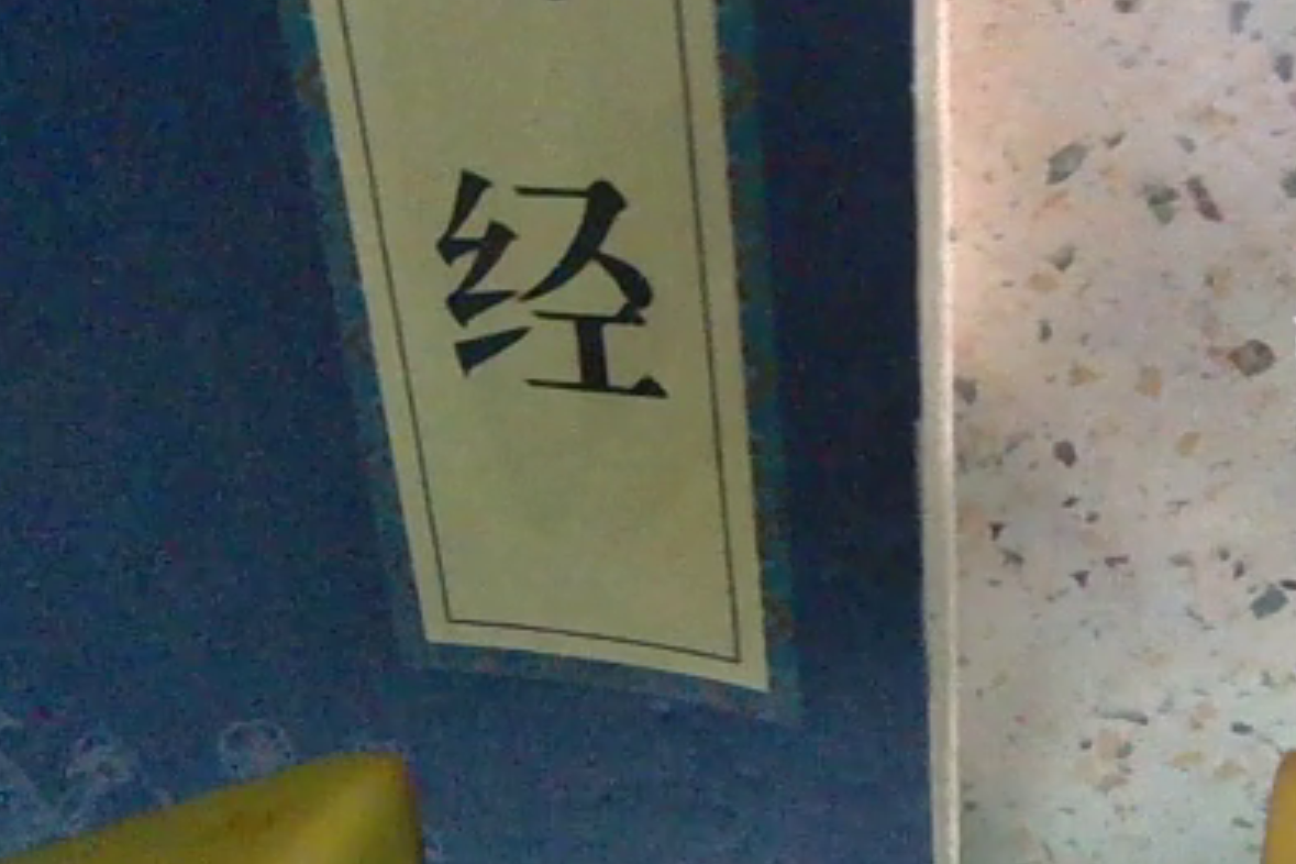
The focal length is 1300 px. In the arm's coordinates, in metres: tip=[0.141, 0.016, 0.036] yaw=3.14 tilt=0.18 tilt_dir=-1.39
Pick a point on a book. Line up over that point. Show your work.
Book: at (31, 199)
Where the gripper would land: (844, 749)
Gap right in the image ≈ -0.061 m
Gap up in the image ≈ 0.043 m
Image right, in the arm's axes = (cos(yaw), sin(yaw)) = (cos(3.14), sin(3.14)) = (-1.000, 0.002)
Image up, in the arm's axes = (-sin(yaw), cos(yaw)) = (-0.002, -1.000)
Move = gap right × image right + gap up × image up = -0.061 × (-1.000, 0.002) + 0.043 × (-0.002, -1.000) = (0.061, -0.043) m
Target = tip + move = (0.141, 0.016) + (0.061, -0.043) = (0.202, -0.027) m
Length of the move = √(0.061² + (-0.043)²) = 0.075 m
Lined up already (within 0.02 m)? 0.075 ≥ 0.02, so no
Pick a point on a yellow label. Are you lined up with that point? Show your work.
Yellow label: at (506, 100)
Where the gripper would land: (844, 749)
Gap right in the image ≈ -0.024 m
Gap up in the image ≈ 0.050 m
Image right, in the arm's axes = (cos(yaw), sin(yaw)) = (cos(3.14), sin(3.14)) = (-1.000, 0.002)
Image up, in the arm's axes = (-sin(yaw), cos(yaw)) = (-0.002, -1.000)
Move = gap right × image right + gap up × image up = -0.024 × (-1.000, 0.002) + 0.050 × (-0.002, -1.000) = (0.024, -0.050) m
Target = tip + move = (0.141, 0.016) + (0.024, -0.050) = (0.165, -0.034) m
Length of the move = √(0.024² + (-0.050)²) = 0.055 m
Lined up (within 0.02 m)? 0.055 ≥ 0.02, so no
